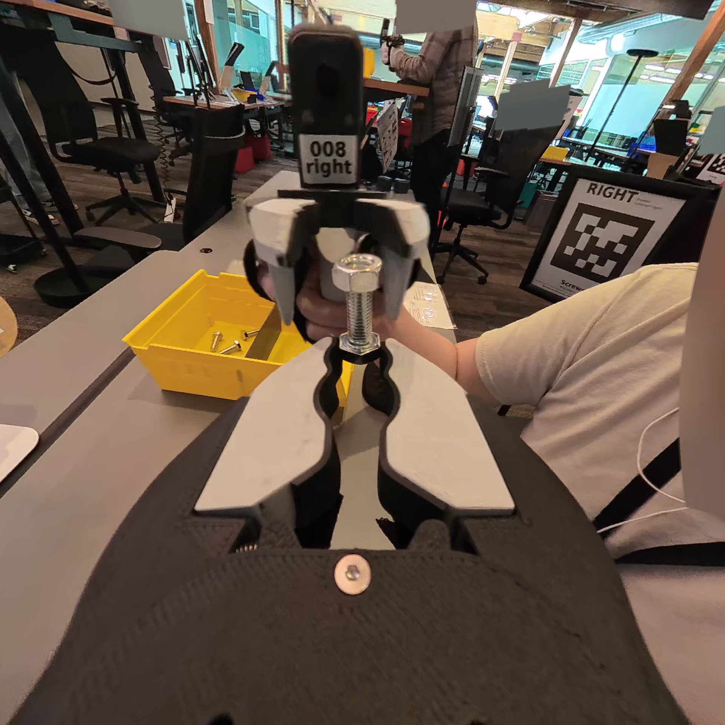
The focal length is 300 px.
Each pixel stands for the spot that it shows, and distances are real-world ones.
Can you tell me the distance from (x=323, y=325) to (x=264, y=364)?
20.0cm

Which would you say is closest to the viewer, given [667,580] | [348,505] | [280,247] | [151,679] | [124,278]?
[151,679]

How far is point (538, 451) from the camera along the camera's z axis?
0.34 metres

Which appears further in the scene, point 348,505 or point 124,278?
point 124,278

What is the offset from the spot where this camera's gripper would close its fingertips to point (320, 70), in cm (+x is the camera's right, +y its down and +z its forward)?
(-2.4, -16.1, 3.3)

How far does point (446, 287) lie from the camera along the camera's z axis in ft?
7.82

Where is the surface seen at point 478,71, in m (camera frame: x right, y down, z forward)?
(0.569, -1.419, 1.485)

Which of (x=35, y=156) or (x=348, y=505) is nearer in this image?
(x=348, y=505)

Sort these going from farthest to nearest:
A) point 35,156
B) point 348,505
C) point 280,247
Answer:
point 35,156 > point 348,505 > point 280,247

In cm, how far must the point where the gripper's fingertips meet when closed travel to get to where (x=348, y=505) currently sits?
29.2

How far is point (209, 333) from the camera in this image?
0.57 metres

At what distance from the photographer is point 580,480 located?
299mm

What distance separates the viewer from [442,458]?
0.07 meters

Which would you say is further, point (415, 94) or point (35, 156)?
point (35, 156)

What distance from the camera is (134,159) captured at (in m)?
2.13

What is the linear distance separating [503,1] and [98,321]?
23.016ft

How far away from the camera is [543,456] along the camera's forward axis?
1.111 ft

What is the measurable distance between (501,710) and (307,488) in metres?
0.04

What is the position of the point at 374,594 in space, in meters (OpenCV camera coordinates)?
(0.002, 0.037, 0.048)

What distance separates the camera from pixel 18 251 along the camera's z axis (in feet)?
5.93

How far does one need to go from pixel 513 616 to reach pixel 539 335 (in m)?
0.35

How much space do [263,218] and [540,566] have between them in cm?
13.7

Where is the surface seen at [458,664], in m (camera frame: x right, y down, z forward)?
(0.013, 0.041, 0.041)

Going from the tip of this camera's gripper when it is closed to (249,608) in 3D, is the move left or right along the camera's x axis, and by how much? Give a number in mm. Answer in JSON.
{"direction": "left", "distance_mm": 17}

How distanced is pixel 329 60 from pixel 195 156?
1.01m

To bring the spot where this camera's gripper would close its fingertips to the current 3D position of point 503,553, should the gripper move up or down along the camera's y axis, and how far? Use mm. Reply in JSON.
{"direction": "down", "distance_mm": 44}

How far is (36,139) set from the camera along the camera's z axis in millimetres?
1732
